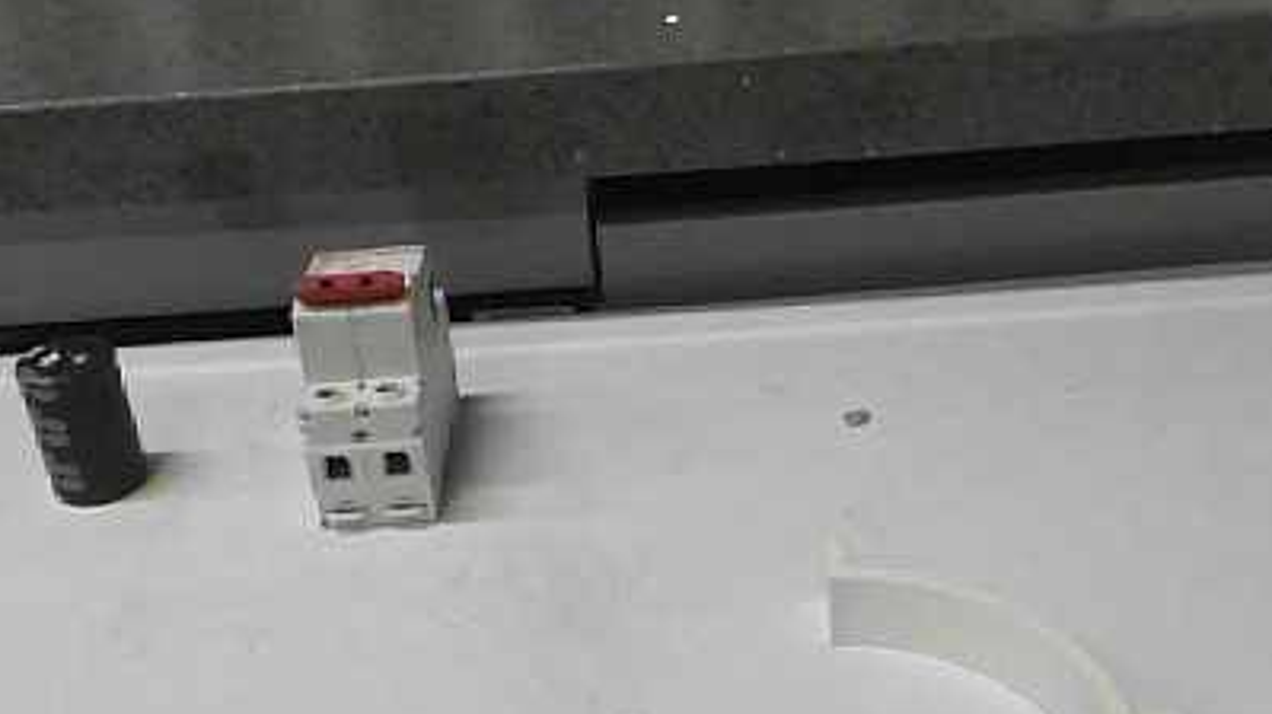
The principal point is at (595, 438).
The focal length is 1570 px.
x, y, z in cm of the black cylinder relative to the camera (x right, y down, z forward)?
-15.8, -1.7, 47.5

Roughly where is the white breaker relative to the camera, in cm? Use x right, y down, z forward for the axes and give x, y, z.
-6.5, -3.7, 45.1

